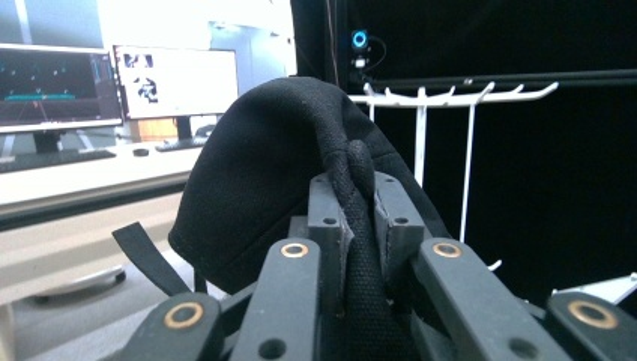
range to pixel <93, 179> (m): 1.17
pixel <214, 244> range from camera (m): 0.16
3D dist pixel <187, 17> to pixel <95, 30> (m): 2.15
